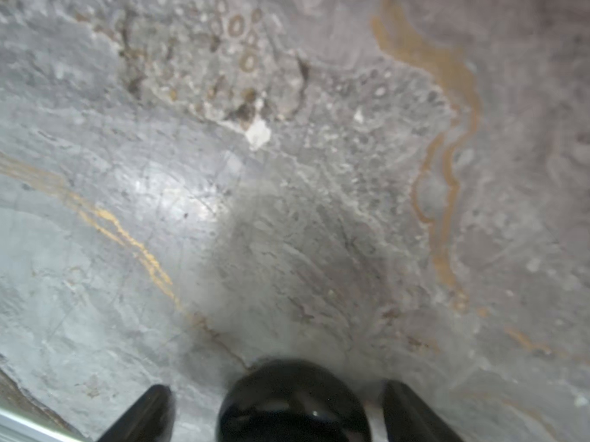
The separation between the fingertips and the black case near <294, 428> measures 10mm.
